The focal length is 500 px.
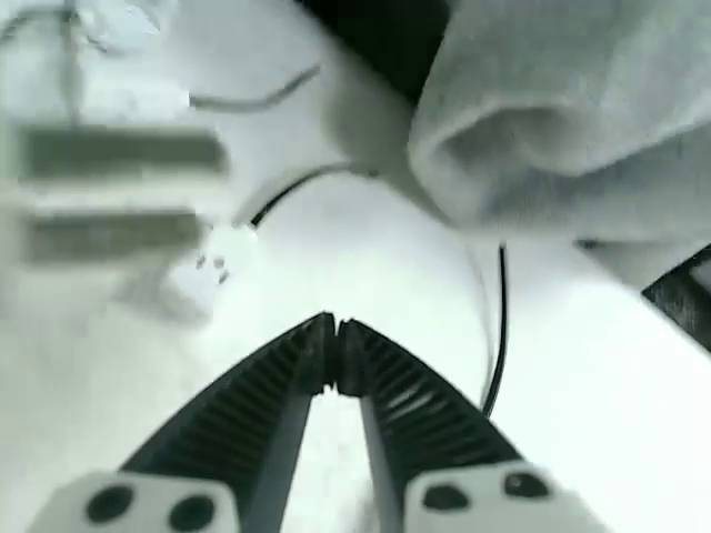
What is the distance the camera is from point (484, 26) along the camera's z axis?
0.280 m

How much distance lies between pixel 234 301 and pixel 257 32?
0.730 feet

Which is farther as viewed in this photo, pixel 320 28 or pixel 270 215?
pixel 320 28

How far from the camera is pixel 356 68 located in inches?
16.18

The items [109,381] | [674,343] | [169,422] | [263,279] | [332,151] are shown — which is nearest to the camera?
[169,422]

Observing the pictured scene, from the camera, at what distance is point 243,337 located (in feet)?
0.796

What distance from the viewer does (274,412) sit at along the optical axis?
0.321ft

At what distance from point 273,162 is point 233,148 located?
0.99 inches

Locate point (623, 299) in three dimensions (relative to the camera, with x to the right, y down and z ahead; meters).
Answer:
(0.236, 0.032, 0.437)

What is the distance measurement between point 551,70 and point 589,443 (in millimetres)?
231

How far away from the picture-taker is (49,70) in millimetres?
256

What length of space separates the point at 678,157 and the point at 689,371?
23.9 centimetres

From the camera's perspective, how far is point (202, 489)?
7.5 cm

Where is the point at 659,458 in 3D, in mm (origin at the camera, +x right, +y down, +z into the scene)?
(217, 138, 354)

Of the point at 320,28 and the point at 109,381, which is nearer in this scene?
the point at 109,381

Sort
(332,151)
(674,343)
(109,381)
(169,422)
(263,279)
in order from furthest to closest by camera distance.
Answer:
1. (674,343)
2. (332,151)
3. (263,279)
4. (109,381)
5. (169,422)

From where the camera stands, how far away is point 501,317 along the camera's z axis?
34.3cm

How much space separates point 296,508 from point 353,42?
1.124 ft

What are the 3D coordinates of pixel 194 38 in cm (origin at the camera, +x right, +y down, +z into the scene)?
(-10.1, -14.7, 33.2)

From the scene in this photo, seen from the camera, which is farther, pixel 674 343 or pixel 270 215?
pixel 674 343

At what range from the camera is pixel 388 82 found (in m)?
0.409

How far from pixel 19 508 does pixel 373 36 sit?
1.204ft

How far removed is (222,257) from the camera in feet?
0.783
